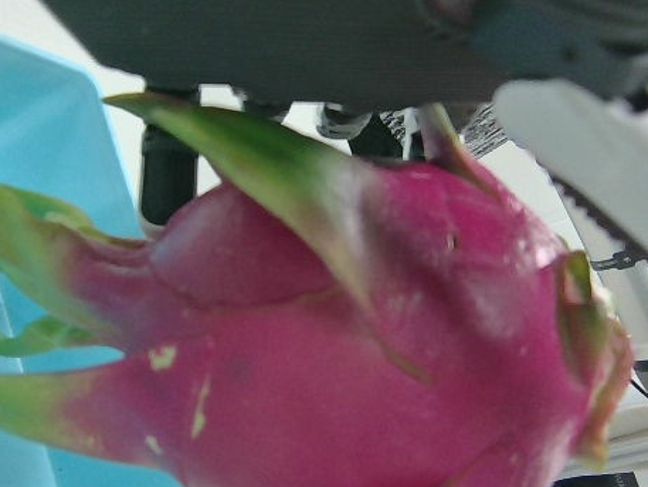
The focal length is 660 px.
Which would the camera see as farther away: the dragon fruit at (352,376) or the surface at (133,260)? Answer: The surface at (133,260) is the farther one.
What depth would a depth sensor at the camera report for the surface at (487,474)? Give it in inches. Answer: 4.3 inches or so.
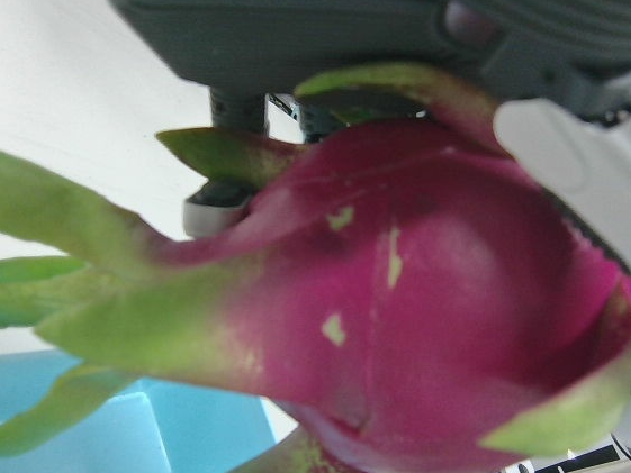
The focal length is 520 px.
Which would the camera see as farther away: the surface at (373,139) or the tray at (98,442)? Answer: The tray at (98,442) is the farther one.
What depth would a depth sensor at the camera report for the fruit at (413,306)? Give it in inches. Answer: 3.7 inches or so.
